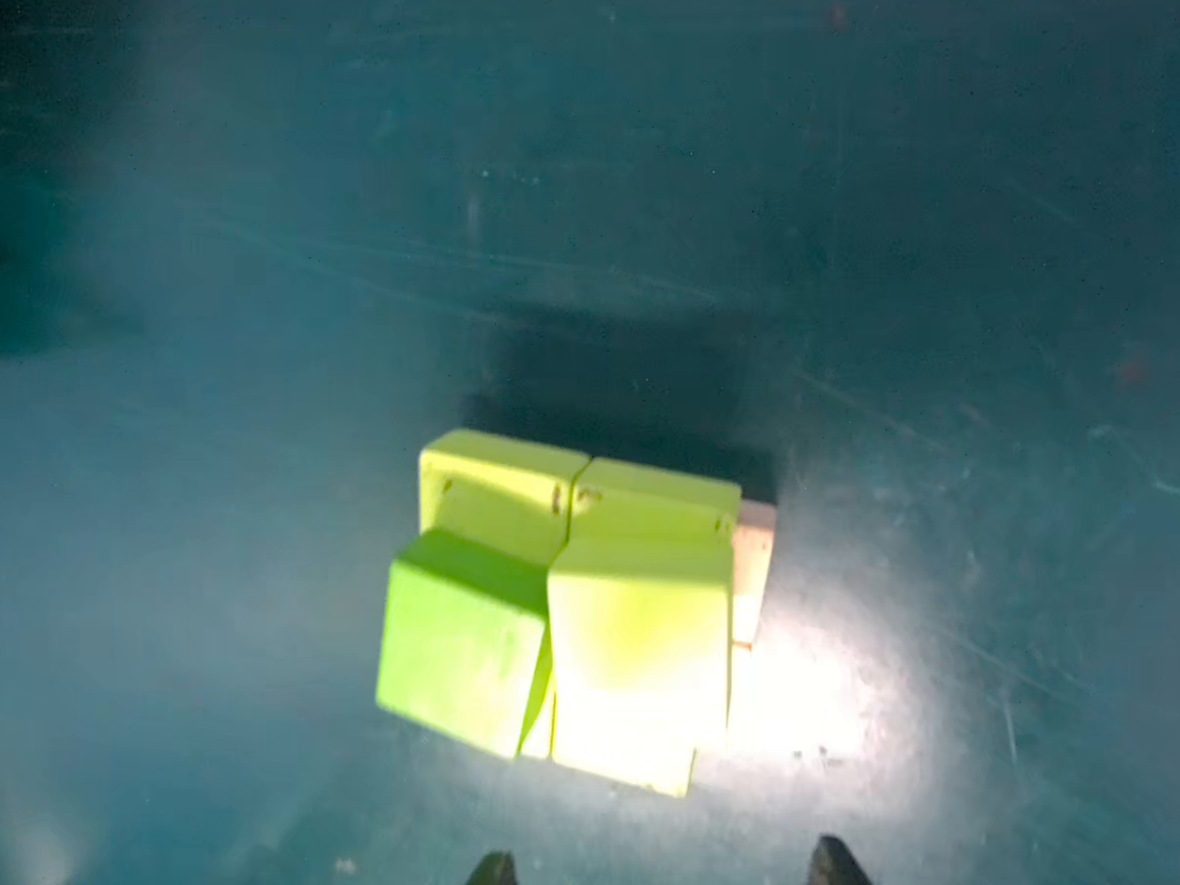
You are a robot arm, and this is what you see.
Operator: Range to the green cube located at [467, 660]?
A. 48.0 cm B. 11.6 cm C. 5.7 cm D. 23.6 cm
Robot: B
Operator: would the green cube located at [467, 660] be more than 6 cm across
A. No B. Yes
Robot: A
